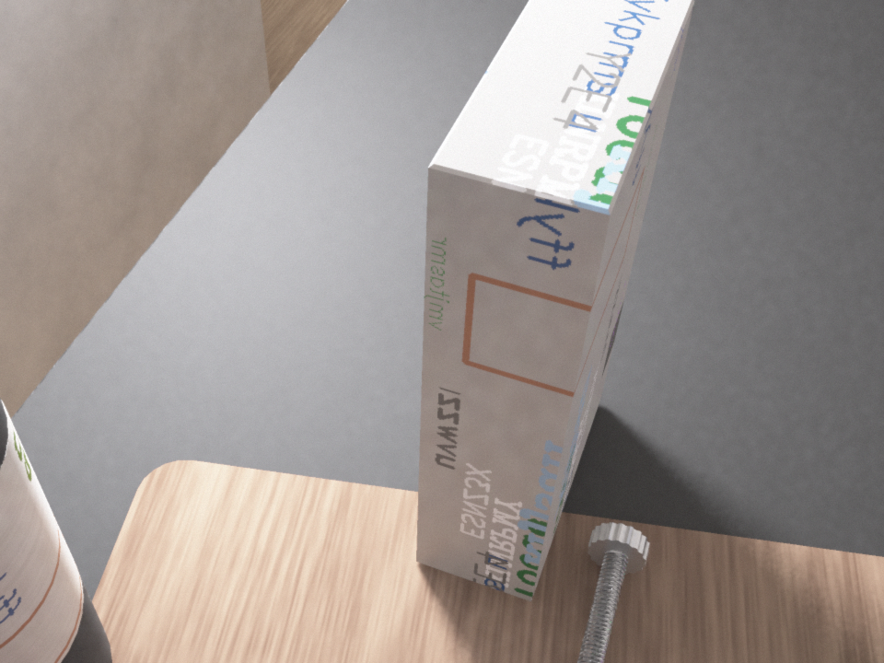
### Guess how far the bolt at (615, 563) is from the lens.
330 millimeters

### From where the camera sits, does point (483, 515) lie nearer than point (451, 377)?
no

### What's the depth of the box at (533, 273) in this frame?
231 millimeters

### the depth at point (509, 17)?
575 millimeters

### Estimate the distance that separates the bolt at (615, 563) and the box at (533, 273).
136 millimeters

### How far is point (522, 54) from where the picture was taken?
249 millimeters

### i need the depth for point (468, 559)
329 millimeters

